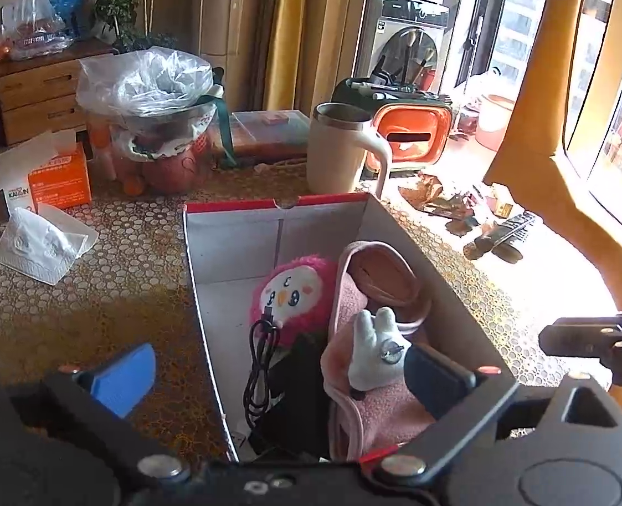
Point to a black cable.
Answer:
(261, 361)

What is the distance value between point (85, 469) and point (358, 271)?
0.33 metres

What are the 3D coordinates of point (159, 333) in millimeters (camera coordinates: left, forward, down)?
(150, 386, 81)

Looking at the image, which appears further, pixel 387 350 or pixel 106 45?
pixel 106 45

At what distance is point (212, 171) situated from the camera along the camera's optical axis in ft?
2.12

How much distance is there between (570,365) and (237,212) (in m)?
0.44

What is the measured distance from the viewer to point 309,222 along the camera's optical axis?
44.2 centimetres

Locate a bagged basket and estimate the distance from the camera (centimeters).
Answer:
[150,95], 44.8 centimeters

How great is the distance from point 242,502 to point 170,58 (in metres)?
0.57

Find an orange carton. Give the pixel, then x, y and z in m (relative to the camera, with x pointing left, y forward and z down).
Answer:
(59, 183), at (0.341, 0.482, -0.094)

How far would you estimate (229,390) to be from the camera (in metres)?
0.34

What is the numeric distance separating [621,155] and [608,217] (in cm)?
144.7

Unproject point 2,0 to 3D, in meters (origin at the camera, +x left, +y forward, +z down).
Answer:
(1.273, 1.116, -1.066)

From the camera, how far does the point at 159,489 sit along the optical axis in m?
0.05

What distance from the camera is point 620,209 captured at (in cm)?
91.3

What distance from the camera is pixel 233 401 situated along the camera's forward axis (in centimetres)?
33.7

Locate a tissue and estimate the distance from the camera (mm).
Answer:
[42,244], 435 mm

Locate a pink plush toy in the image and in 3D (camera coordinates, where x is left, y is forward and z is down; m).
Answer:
(292, 294), at (0.015, 0.340, 0.034)

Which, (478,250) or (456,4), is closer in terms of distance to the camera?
(478,250)

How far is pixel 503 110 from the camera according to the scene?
2297mm

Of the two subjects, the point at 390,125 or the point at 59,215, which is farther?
the point at 390,125

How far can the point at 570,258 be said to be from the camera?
2.000 ft
